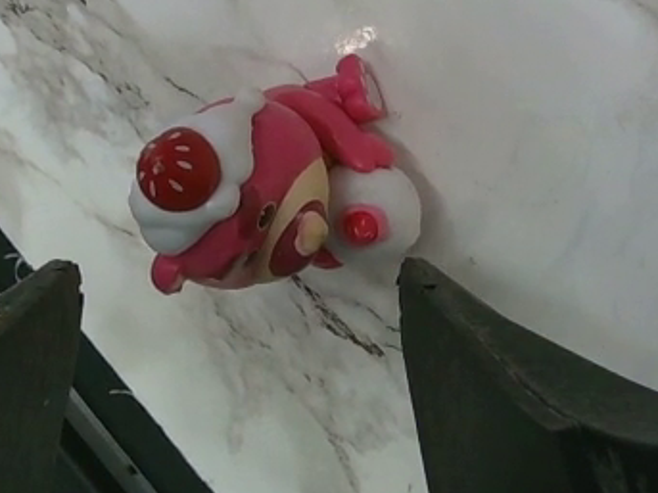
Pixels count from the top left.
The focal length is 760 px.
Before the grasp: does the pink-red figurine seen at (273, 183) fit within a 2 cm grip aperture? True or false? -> False.
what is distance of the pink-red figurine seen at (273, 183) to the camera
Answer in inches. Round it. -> About 5 in.
